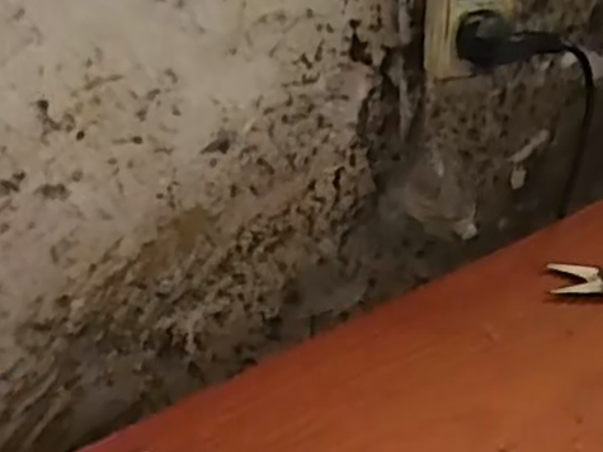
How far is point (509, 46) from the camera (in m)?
0.592
